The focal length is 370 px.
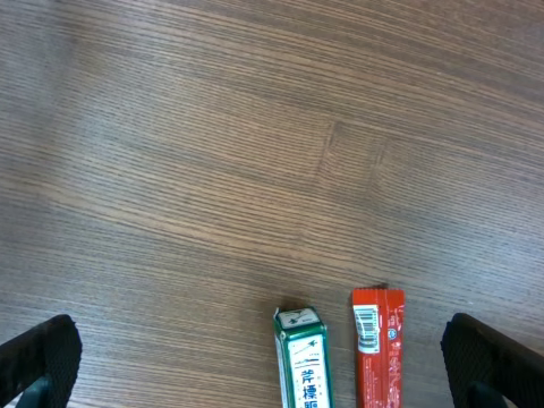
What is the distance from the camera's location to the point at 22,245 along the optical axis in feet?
0.728

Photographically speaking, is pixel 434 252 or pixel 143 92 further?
pixel 434 252

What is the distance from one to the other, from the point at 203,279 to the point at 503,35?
25.7 centimetres

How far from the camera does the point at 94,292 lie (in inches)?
9.08

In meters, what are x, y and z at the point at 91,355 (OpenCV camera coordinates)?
(-0.118, 0.098, 0.235)

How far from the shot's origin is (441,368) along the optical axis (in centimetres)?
26.8

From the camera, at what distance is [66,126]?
218 mm

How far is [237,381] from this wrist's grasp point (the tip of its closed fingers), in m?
0.178

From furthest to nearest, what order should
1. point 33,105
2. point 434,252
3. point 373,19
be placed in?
point 434,252, point 373,19, point 33,105

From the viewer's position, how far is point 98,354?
235mm

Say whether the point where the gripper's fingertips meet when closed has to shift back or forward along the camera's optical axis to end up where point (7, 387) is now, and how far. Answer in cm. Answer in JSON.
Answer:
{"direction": "back", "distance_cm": 2.7}

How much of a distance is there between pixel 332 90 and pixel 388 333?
16.5 cm

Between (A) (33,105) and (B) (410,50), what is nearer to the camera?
(A) (33,105)

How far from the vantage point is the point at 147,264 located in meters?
0.233

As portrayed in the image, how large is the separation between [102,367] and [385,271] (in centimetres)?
20.0

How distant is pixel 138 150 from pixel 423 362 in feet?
0.803

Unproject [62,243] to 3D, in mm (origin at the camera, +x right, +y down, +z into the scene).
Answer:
(-130, 24, 225)

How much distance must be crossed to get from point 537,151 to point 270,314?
218 mm

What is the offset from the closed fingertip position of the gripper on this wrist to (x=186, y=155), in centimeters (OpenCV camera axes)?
(-5.0, -6.4, 13.4)

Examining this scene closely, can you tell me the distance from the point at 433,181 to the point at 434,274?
0.065 metres

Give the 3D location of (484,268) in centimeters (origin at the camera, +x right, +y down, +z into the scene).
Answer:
(15.1, 4.6, 26.4)

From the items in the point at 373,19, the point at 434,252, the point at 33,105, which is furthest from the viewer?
the point at 434,252

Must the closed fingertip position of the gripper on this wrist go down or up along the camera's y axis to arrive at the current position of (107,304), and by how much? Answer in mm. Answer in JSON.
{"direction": "down", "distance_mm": 30}

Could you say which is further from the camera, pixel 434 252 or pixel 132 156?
pixel 434 252

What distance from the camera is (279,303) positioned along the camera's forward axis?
247 millimetres

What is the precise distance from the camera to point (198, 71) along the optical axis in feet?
0.737

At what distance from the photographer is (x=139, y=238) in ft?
0.756
